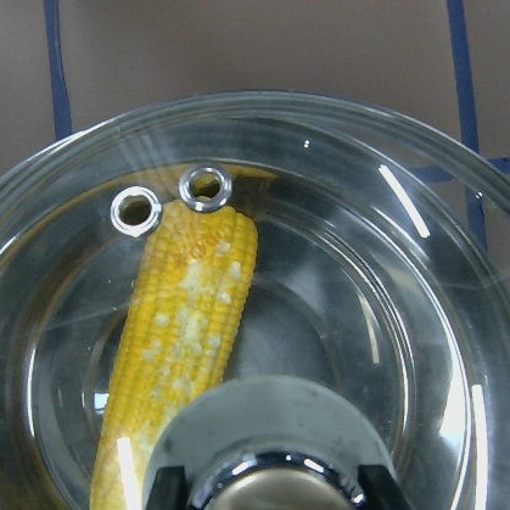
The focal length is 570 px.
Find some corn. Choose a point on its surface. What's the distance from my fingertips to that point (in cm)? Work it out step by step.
Where the fingertips would meet: at (271, 497), depth ~ 16.0 cm
Corn: at (179, 330), depth ~ 24.0 cm
Forward = object depth - fingertip depth = 24.0 - 16.0 = 8.0 cm
Right of the fingertips ~ -3.3 cm
Down from the fingertips ~ -4.2 cm
Straight-line distance = sqrt(forward**2 + right**2 + down**2) = sqrt(8.0**2 + (-3.3)**2 + (-4.2)**2) = 9.6 cm
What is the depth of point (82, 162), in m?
0.205
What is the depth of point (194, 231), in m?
0.237
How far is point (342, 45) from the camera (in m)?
0.335
